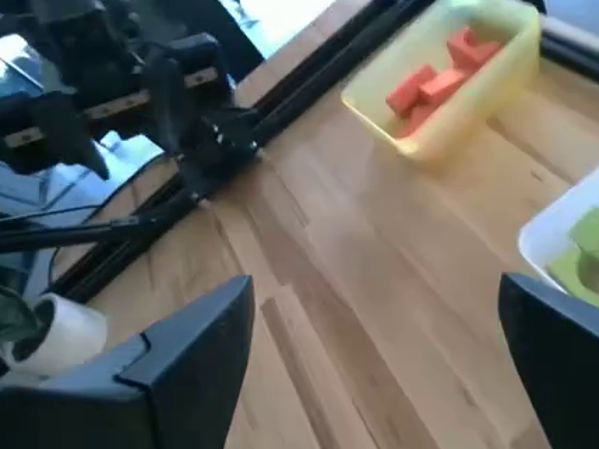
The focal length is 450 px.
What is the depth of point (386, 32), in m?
0.636
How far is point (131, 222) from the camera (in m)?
0.635
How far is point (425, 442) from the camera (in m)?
0.350
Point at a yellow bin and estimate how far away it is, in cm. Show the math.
Pixel: (501, 18)
Opposite edges: (383, 137), (519, 1)
Apparent span = √((519 − 383)² + (137 − 1)²) = 192 px
True span ≈ 19.7 cm
Distance = focal length × true span / apparent span = 450 × 19.7 / 192 = 46.2 cm
